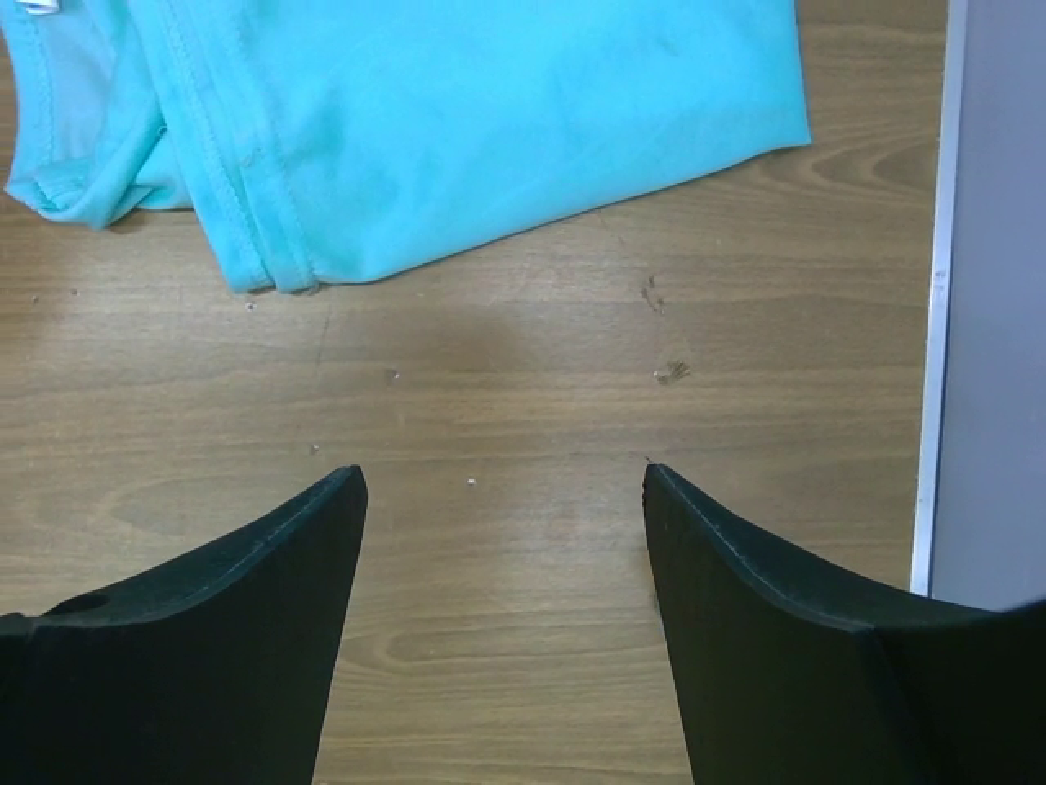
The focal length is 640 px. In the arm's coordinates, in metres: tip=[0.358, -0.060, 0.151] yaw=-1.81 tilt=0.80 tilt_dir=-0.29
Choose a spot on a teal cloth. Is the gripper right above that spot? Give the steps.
Teal cloth: pixel (350, 139)
Going straight down, the gripper lands at: (498, 417)
Gap right in the image ≈ -0.058 m
Gap up in the image ≈ 0.115 m
Image right, in the arm's axes = (cos(yaw), sin(yaw)) = (cos(-1.81), sin(-1.81)) = (-0.237, -0.972)
Image up, in the arm's axes = (-sin(yaw), cos(yaw)) = (0.972, -0.237)
Move = gap right × image right + gap up × image up = -0.058 × (-0.237, -0.972) + 0.115 × (0.972, -0.237) = (0.126, 0.029) m
Goal = tip + move = (0.358, -0.060) + (0.126, 0.029) = (0.484, -0.031) m
Length of the move = √(0.126² + 0.029²) = 0.129 m
Lined up (within 0.02 m)? 0.129 ≥ 0.02, so no
